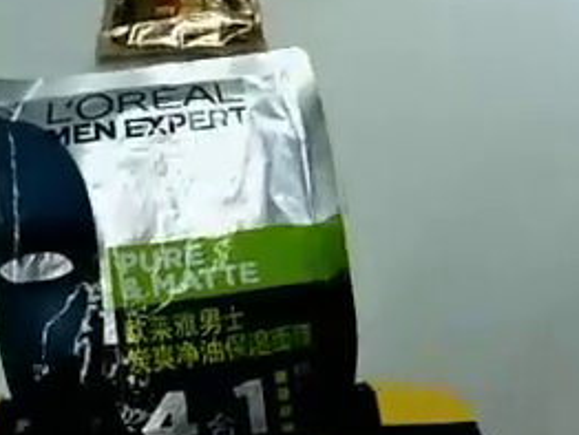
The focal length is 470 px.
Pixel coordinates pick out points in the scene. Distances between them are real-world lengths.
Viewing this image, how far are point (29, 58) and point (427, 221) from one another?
0.16m

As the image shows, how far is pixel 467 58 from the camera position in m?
0.19

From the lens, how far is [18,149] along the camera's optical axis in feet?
0.44

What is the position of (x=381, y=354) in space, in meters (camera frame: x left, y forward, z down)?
(-0.030, 0.141, 0.043)

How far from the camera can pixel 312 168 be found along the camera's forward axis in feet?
0.51

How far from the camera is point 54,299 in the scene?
0.398 feet

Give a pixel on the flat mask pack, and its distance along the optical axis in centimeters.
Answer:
[166,292], 12.9 centimeters

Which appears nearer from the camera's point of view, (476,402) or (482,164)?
(476,402)

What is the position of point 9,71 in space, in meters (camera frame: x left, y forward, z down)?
(0.105, 0.149, -0.056)

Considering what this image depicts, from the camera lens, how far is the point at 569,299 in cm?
16.3

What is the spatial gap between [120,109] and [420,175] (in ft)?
0.36

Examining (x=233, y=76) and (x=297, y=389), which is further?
(x=233, y=76)

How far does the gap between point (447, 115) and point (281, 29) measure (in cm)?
7.5

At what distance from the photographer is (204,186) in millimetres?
143

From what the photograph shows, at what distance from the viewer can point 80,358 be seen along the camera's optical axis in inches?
4.64

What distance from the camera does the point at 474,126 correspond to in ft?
0.59
